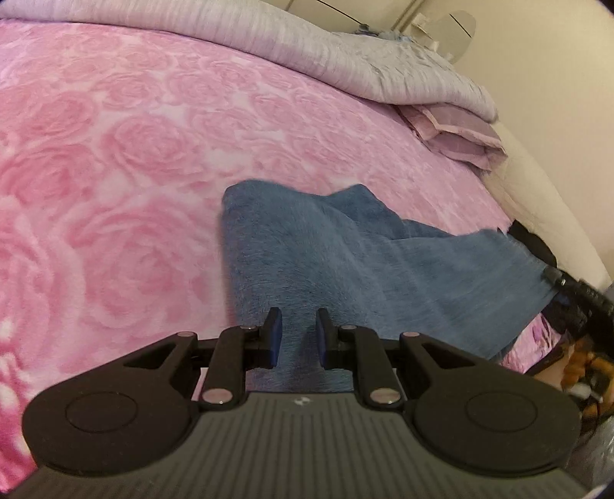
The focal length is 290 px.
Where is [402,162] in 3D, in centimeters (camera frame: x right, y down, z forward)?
(23.7, -20.3, 64.2)

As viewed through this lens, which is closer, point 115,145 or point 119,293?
point 119,293

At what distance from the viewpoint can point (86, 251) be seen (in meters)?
0.162

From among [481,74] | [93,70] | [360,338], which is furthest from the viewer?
[481,74]

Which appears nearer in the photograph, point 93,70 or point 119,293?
point 119,293

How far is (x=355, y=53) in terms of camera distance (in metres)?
0.807

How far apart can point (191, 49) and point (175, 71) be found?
0.494 ft

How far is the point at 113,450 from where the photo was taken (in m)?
0.035

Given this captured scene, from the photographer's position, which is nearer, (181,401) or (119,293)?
(181,401)

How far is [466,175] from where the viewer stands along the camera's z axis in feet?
3.172

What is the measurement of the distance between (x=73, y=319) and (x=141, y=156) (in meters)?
0.181

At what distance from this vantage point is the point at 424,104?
0.864 meters

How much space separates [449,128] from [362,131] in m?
0.455

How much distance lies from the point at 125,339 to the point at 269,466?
0.152 metres

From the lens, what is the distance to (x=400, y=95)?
807mm

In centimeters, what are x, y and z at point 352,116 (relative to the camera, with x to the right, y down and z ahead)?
(12.0, -33.2, 66.7)

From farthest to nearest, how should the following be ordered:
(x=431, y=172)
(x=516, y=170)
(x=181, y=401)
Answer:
(x=516, y=170) → (x=431, y=172) → (x=181, y=401)

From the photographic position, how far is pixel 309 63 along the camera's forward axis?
66.5 cm

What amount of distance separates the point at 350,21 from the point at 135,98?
2.072 meters

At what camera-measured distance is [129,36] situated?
396 millimetres

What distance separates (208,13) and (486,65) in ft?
4.965

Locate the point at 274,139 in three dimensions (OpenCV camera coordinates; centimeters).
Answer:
(-4.6, -15.6, 39.8)

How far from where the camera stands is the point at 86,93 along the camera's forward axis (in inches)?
9.94
